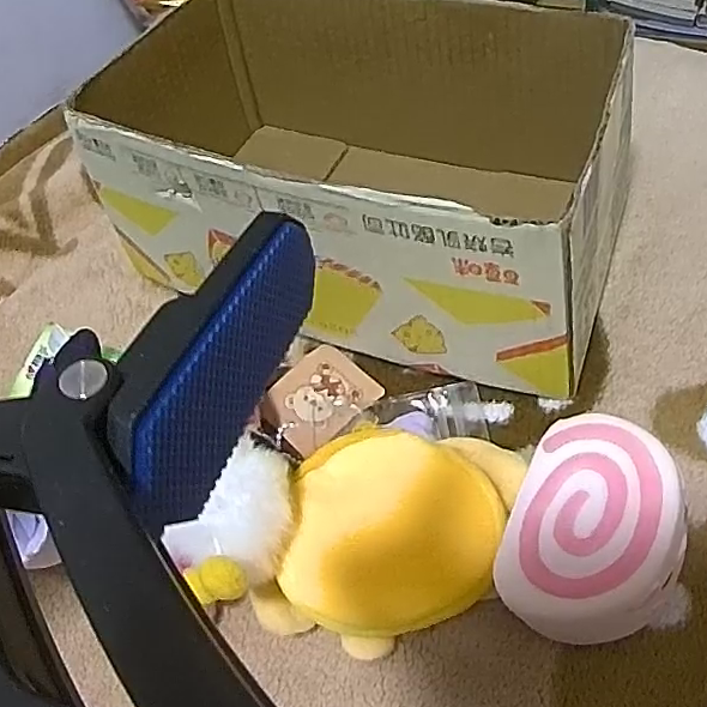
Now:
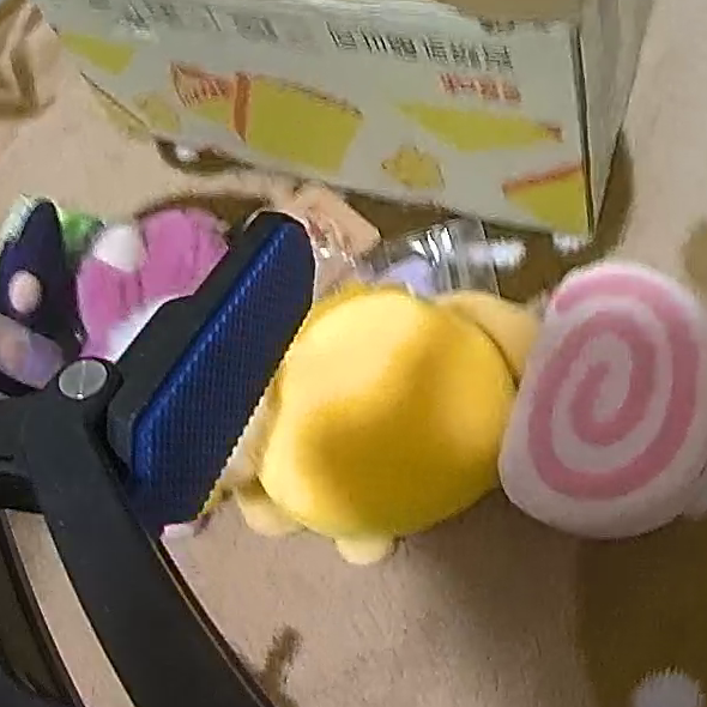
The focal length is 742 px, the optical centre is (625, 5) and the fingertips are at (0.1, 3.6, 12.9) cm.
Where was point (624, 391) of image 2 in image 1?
[601, 513]
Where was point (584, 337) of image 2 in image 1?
[567, 470]
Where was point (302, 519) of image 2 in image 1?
[313, 615]
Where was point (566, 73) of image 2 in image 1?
[557, 262]
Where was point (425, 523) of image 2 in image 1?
[423, 624]
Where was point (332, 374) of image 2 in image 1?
[346, 498]
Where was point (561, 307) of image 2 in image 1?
[547, 448]
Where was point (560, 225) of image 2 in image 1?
[545, 390]
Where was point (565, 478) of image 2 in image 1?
[549, 581]
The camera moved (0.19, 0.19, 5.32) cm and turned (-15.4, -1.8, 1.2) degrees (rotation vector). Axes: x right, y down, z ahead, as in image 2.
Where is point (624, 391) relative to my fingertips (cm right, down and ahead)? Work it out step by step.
In image 1: (601, 513)
Lens distortion: too large to triangulate
Depth ≈ 17.7 cm
Right of the camera ≈ 0.0 cm
Down from the camera ≈ 10.2 cm
From the fingertips = (right, down, depth) − fingertips = (0.0, 10.2, 17.7) − (0.1, 3.6, 12.9) = (-0.1, 6.6, 4.8) cm
Is that point where the fingertips would close? no
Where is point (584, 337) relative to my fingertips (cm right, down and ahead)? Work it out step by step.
In image 1: (567, 470)
Lens distortion: too large to triangulate
Depth ≈ 19.0 cm
Right of the camera ≈ -1.1 cm
Down from the camera ≈ 9.2 cm
From the fingertips = (right, down, depth) − fingertips = (-1.1, 9.2, 19.0) − (0.1, 3.6, 12.9) = (-1.2, 5.6, 6.1) cm
Is that point where the fingertips would close? no
